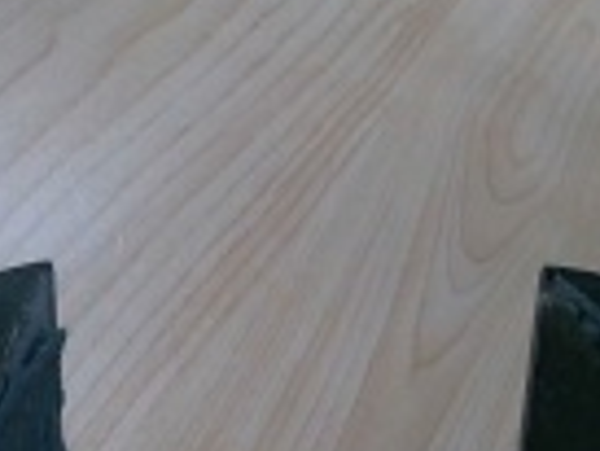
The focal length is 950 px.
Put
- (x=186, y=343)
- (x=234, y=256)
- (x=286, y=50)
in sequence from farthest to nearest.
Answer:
(x=286, y=50), (x=234, y=256), (x=186, y=343)

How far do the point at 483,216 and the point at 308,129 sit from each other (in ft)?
0.197

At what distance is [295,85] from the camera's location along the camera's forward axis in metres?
0.291

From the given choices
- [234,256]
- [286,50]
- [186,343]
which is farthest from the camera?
[286,50]

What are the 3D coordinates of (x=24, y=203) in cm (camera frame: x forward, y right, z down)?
(22.1, -6.5, -0.5)

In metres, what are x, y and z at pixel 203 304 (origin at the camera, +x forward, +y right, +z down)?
(0.228, -0.024, 0.019)

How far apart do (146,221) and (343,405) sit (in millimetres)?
66

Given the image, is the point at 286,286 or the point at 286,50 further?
the point at 286,50

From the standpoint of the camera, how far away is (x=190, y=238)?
23.8 centimetres

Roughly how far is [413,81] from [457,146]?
0.089 ft

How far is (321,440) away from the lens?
221 mm

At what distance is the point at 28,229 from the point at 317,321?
0.075 m

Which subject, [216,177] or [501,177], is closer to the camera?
[216,177]

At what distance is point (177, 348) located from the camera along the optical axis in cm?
21.7

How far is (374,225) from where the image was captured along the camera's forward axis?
10.67 inches

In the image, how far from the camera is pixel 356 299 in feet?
0.827

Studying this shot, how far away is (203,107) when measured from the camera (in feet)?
0.879

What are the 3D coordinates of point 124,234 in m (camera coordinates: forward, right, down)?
(0.229, -0.043, 0.002)

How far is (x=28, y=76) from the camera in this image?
0.245 metres

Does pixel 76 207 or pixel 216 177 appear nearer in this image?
pixel 76 207

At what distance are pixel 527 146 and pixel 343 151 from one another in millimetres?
76

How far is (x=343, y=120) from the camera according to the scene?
292 millimetres

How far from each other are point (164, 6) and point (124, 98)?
42mm
